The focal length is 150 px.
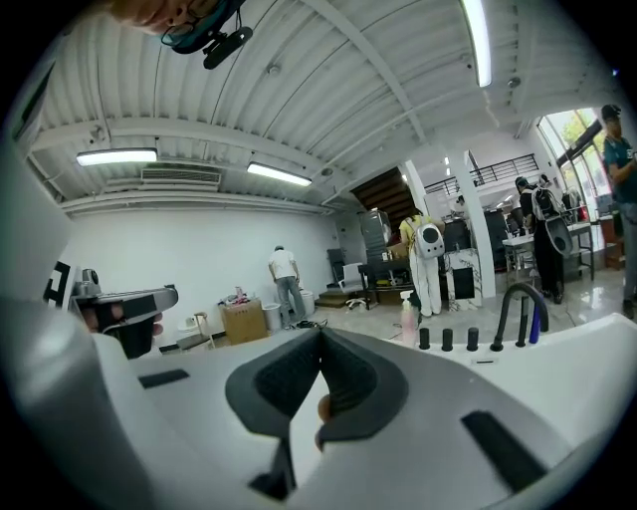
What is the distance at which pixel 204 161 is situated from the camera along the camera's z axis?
176.5 centimetres

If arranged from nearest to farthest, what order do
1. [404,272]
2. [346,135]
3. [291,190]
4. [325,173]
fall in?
[346,135]
[325,173]
[404,272]
[291,190]

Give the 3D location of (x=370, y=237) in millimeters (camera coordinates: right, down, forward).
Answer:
(1110, -396, 3304)

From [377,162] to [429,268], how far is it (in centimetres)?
225.2

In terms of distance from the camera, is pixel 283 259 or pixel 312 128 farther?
pixel 283 259

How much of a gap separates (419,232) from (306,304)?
2.531 m

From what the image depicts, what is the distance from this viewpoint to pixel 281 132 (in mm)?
1751

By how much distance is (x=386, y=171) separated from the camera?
3061 millimetres

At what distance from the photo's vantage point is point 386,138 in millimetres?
2140

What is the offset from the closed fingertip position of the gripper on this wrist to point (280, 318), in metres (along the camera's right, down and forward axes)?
(-0.773, 1.131, 2.531)

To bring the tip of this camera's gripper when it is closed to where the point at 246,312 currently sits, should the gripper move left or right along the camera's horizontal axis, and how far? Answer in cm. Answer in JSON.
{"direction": "left", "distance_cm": 113.3}

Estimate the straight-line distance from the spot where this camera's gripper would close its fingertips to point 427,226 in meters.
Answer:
1.888

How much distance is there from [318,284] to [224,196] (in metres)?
3.102

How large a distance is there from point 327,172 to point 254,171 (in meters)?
1.222

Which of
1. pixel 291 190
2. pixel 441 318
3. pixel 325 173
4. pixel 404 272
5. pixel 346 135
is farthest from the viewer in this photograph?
pixel 291 190

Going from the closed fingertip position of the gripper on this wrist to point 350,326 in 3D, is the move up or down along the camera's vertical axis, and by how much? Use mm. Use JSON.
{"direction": "down", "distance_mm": 1059}

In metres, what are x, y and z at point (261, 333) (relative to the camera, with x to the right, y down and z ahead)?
(-0.973, 1.256, 2.160)

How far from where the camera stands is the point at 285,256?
2727 millimetres

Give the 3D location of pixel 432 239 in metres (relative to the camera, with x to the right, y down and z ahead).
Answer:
(1.269, -0.178, 1.494)

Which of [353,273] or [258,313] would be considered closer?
[258,313]

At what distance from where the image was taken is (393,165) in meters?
2.584

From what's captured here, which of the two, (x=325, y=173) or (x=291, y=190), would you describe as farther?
(x=291, y=190)

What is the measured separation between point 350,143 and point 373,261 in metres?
2.417

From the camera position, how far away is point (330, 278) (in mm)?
4560

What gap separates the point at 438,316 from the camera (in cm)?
167.3

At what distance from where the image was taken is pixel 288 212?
3883mm

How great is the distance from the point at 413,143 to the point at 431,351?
3.146m
